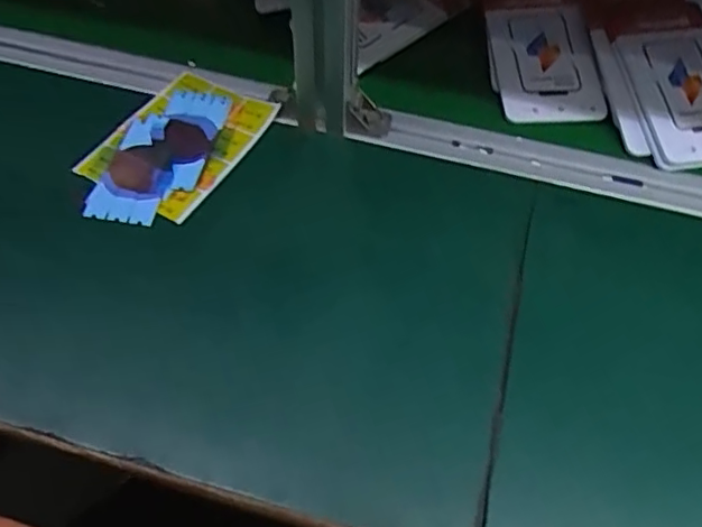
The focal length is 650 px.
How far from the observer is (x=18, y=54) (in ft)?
1.807

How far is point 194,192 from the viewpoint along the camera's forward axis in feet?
1.571

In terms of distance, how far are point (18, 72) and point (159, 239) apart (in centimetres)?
23.2

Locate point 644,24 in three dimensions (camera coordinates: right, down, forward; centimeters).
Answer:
(25.2, -20.6, 55.6)

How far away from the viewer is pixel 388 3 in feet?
1.968

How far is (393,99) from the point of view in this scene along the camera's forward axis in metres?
0.582

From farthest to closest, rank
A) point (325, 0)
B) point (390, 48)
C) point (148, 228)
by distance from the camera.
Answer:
point (390, 48) > point (148, 228) > point (325, 0)

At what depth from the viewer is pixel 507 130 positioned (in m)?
0.543

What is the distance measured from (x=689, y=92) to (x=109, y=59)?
0.488m

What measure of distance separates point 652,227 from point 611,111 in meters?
0.107

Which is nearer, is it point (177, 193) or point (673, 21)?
point (177, 193)

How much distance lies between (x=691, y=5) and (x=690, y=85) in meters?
0.085

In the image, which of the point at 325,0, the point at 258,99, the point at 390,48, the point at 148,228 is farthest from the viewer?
the point at 390,48

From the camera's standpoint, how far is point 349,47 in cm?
46.2

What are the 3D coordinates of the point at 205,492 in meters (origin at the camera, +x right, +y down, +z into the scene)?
(-0.083, 0.130, 0.367)

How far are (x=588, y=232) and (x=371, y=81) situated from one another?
0.226 m

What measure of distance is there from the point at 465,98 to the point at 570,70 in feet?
0.301

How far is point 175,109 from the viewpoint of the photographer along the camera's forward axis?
52.5 cm

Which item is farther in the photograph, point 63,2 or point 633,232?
point 63,2

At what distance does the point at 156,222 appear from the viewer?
0.469 metres

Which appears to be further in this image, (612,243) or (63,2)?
(63,2)

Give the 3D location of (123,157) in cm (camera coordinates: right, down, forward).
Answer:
(-17.4, -8.1, 49.6)

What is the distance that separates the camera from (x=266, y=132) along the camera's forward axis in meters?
0.516
